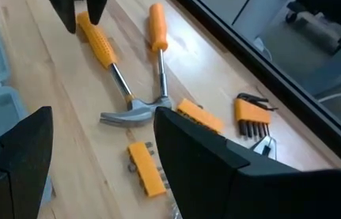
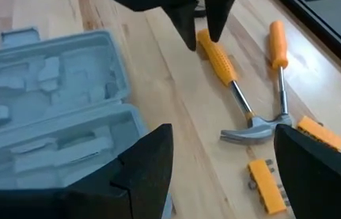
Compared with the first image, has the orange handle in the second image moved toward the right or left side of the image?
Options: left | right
right
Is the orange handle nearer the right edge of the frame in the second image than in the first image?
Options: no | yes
yes
